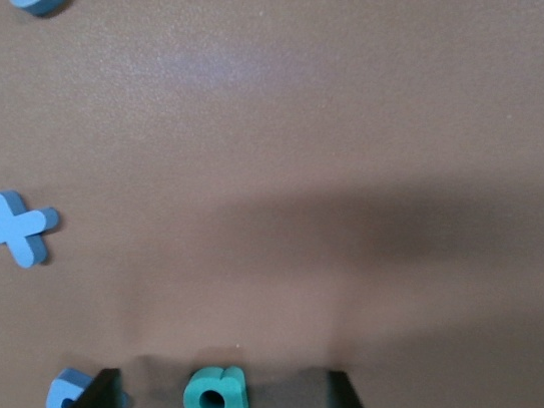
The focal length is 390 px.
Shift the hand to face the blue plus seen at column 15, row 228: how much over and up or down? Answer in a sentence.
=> In the plane perpendicular to the gripper's axis, the tool must move to align with the blue plus seen at column 15, row 228 by 7.9 centimetres to the left and 6.7 centimetres up.
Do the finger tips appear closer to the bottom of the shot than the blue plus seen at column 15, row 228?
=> Yes.
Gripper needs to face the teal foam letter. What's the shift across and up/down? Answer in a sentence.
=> To face the teal foam letter head-on, the hand should translate 0.5 centimetres to the left and 0.7 centimetres down.
